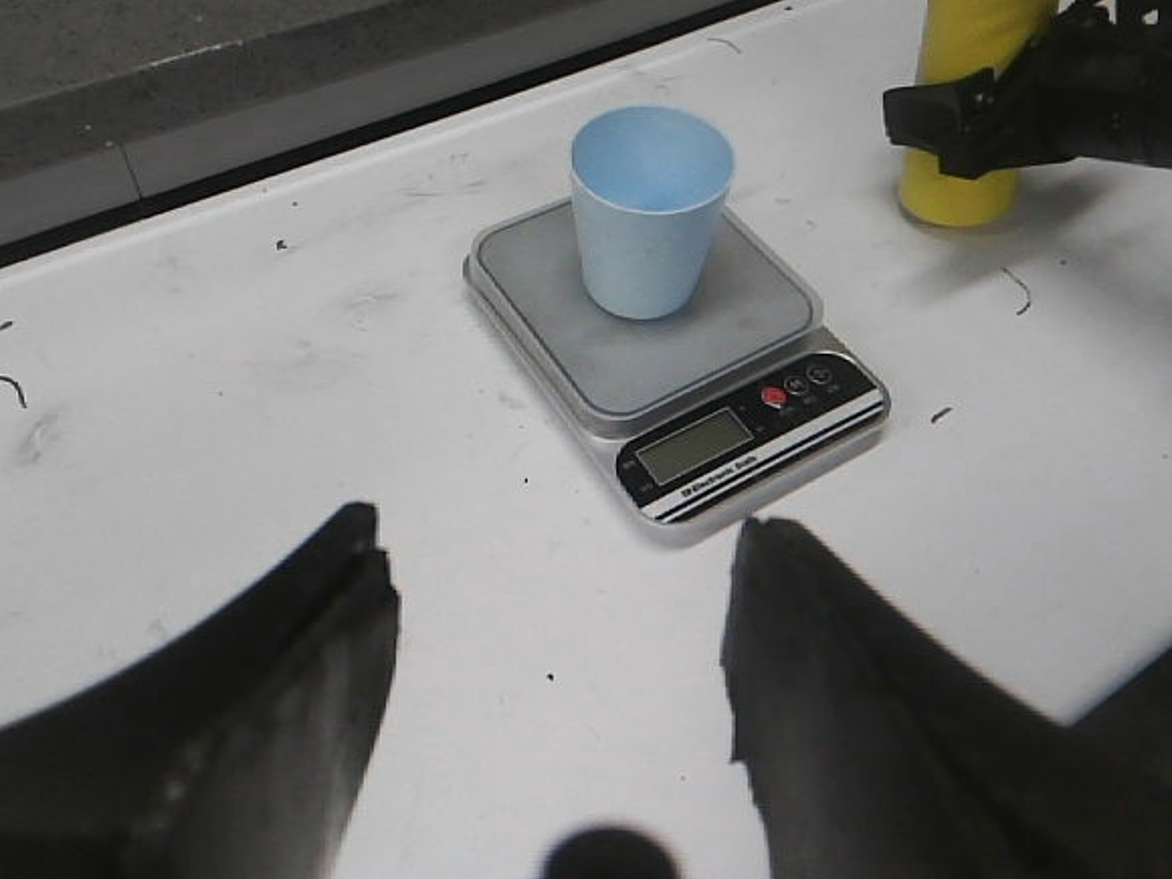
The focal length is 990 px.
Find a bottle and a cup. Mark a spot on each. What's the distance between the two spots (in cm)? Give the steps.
Bottle: pixel (985, 11), depth ≈ 48.2 cm
Cup: pixel (651, 164), depth ≈ 48.2 cm
Gap in the image plane ≈ 17.6 cm
Depth gap = 48.2 − 48.2 = 0.0 cm
Distance = √(gap in the image plane² + depth gap²) = √(17.6² + 0.0²) = 17.6 cm
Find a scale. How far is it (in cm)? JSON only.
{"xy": [710, 407], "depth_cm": 47.6}
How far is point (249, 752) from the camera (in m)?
0.075
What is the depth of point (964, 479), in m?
0.480
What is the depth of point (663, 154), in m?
0.477
